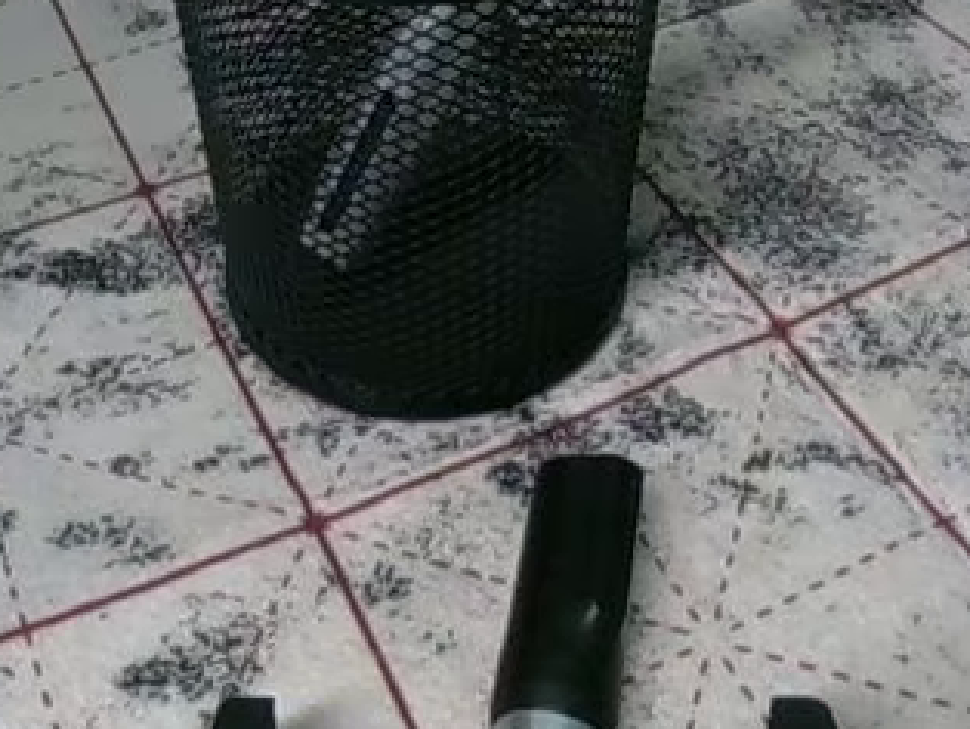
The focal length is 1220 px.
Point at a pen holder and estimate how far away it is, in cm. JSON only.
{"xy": [455, 97], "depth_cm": 17.4}
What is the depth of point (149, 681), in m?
0.19
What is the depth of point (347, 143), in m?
0.18
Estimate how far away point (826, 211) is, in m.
0.26
